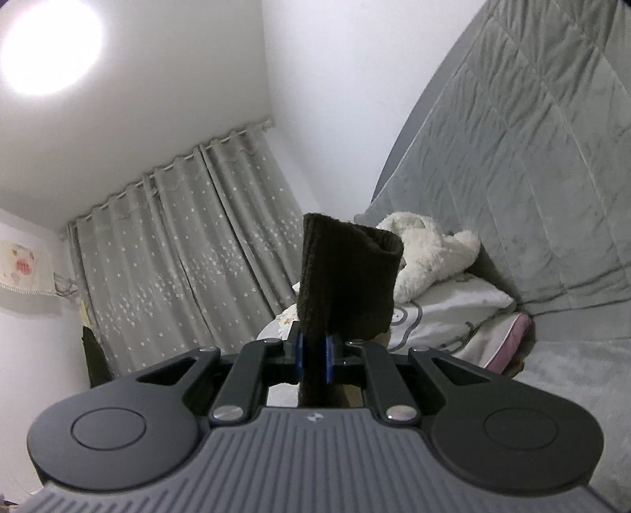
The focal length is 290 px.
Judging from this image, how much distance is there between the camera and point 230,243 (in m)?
2.60

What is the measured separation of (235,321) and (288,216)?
1.07 m

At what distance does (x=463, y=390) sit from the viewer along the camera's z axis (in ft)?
0.20

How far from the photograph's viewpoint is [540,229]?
0.45m

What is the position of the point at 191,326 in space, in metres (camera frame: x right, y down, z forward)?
(-1.124, 0.603, 2.418)

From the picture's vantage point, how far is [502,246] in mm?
572

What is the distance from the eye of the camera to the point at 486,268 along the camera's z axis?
640 mm

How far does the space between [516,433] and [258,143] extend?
123.98 inches

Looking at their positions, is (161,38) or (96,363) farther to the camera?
(96,363)

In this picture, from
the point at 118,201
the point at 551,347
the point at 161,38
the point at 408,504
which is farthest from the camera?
the point at 118,201

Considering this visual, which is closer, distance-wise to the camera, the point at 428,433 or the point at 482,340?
the point at 428,433

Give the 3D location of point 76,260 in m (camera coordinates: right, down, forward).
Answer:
(-2.575, 0.019, 2.385)

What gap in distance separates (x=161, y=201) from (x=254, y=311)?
1463 millimetres

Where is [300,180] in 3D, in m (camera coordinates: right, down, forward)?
(-0.166, -0.764, 2.826)

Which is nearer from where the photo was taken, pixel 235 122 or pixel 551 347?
pixel 551 347

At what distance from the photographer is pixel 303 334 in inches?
4.68

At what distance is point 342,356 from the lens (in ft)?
0.32

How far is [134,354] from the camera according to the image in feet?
7.63

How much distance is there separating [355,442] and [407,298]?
0.58 meters

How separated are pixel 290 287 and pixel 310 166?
1098mm

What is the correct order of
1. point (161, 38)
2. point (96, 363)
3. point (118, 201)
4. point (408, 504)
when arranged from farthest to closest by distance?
1. point (118, 201)
2. point (96, 363)
3. point (161, 38)
4. point (408, 504)

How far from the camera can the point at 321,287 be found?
0.12 metres

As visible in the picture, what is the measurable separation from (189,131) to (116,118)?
2.623 ft
